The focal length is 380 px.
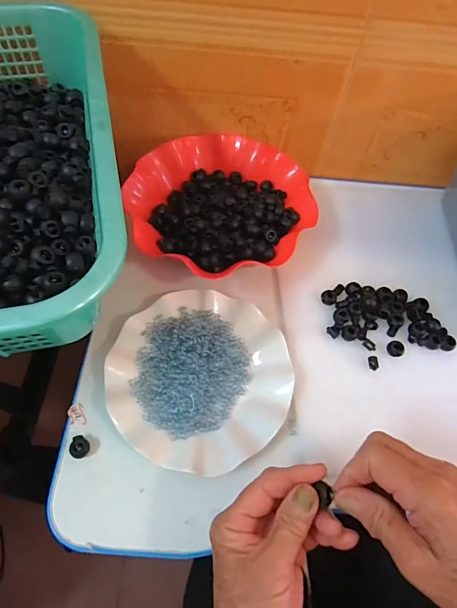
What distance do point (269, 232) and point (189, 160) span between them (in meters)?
0.165

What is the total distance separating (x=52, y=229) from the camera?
306 mm

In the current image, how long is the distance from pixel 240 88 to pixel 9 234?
0.340 metres

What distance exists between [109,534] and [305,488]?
182 millimetres

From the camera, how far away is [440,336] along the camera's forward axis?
43.0 centimetres

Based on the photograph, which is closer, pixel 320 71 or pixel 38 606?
pixel 320 71

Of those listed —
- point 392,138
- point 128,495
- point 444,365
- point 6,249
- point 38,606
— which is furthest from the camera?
point 38,606

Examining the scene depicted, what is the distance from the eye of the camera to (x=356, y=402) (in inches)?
15.14

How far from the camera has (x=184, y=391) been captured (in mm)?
382

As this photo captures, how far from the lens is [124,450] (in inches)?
14.35

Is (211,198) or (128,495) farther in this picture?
(211,198)

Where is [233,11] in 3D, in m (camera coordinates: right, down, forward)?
(0.005, -0.315, 0.411)

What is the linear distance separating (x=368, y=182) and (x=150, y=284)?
1.175 ft

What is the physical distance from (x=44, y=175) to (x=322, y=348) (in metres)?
0.315

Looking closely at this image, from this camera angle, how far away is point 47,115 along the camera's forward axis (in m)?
0.373

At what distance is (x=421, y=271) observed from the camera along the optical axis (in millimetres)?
483

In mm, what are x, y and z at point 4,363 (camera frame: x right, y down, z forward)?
(-290, 77, 496)

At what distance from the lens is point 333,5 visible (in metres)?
0.399

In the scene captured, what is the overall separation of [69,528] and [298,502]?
0.202m

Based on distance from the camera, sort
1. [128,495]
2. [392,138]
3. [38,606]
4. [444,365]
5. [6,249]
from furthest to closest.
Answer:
1. [38,606]
2. [392,138]
3. [444,365]
4. [128,495]
5. [6,249]

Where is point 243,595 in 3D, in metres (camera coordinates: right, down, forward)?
(0.010, 0.185, 0.245)

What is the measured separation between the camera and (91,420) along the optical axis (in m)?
0.378

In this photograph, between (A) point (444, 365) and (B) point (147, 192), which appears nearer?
(A) point (444, 365)
